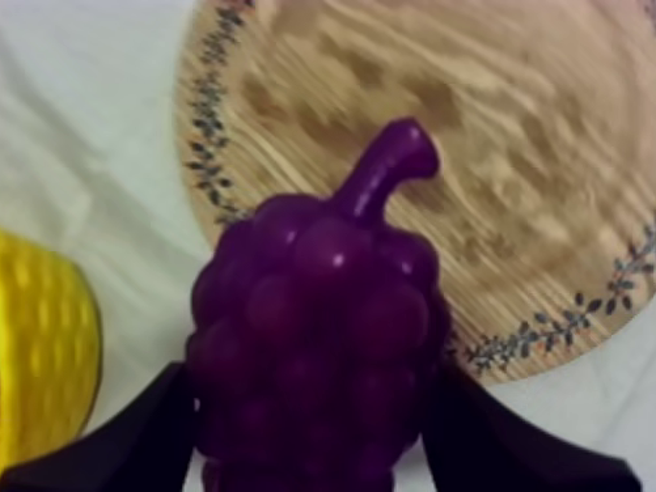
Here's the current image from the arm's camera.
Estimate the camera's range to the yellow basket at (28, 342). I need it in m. 0.221 m.
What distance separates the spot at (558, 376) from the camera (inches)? 10.7 in.
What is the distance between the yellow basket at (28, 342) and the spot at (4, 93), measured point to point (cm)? 23.5 cm.
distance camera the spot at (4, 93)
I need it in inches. 13.2 in.
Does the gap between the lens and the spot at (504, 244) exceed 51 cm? No.
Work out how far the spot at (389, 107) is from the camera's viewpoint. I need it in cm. 28.5 cm.
